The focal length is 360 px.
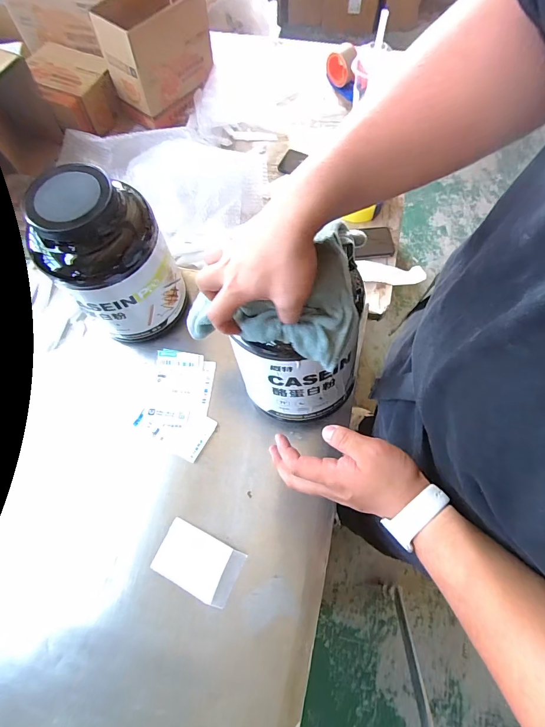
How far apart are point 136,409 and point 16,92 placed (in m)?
0.783

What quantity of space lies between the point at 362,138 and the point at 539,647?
0.402m

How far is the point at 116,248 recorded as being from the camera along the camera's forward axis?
0.513 m

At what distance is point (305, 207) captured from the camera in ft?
0.982

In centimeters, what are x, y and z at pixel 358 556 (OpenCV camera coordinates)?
(29.6, 66.1, 124.8)

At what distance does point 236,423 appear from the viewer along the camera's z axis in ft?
2.070

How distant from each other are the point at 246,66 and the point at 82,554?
1.267m

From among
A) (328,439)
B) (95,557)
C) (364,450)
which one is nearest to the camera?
(364,450)

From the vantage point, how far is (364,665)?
3.779 ft

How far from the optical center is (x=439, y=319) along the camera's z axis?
0.336 m

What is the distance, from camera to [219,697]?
49.4 cm

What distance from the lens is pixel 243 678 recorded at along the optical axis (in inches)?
19.79

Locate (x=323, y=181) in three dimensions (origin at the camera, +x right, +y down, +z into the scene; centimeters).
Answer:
(4.1, -14.5, 29.1)

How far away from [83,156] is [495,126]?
3.093 ft

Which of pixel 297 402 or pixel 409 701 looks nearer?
pixel 297 402

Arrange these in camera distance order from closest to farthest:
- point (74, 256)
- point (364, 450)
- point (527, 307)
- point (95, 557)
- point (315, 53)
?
point (527, 307) < point (364, 450) < point (74, 256) < point (95, 557) < point (315, 53)

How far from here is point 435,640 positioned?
120.3cm

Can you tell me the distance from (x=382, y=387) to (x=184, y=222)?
1.962 feet

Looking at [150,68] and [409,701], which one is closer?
[150,68]

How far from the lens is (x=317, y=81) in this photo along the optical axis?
1.042 meters

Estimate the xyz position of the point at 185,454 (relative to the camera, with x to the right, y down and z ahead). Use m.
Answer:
(-0.144, 0.151, 0.601)

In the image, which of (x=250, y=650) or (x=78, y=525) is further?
(x=78, y=525)

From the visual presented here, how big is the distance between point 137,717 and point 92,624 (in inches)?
5.13
